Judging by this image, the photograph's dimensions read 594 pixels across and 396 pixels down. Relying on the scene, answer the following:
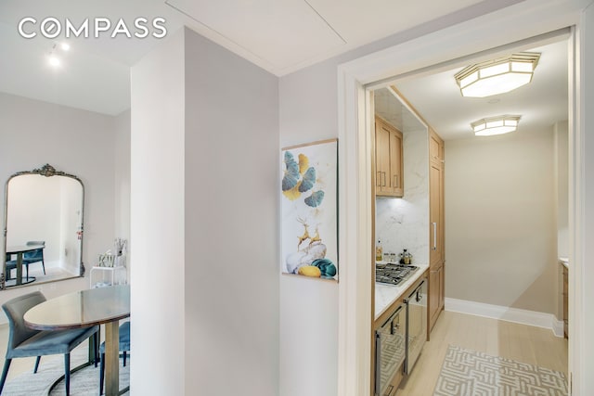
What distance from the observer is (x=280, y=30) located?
1278mm

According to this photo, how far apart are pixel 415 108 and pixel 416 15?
163 cm

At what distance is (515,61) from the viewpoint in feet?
5.73

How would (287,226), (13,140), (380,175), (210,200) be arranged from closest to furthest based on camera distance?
(210,200), (287,226), (380,175), (13,140)

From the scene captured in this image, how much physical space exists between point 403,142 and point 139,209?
9.50 ft

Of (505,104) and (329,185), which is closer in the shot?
(329,185)

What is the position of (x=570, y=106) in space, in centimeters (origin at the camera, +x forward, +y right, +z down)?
(98, 99, -33)

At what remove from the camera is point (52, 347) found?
6.62 ft

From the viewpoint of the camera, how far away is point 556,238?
347 centimetres

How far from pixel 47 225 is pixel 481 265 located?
6.17m

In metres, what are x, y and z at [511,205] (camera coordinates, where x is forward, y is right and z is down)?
(3.75, 2.99, 0.10)

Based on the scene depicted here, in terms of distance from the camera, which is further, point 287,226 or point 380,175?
point 380,175

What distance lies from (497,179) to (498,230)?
0.73 m

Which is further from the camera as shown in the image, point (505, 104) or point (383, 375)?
point (505, 104)

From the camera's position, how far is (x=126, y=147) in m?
4.02

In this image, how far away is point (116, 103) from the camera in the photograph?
3727 millimetres

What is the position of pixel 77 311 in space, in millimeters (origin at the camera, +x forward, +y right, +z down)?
(1868, -1524, 786)

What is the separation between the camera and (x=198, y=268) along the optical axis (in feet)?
4.17

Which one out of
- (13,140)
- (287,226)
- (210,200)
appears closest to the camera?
(210,200)

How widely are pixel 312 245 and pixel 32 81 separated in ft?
12.5

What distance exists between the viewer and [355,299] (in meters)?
1.37

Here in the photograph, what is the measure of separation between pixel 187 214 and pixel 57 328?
1265 mm

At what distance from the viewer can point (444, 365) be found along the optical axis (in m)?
2.69
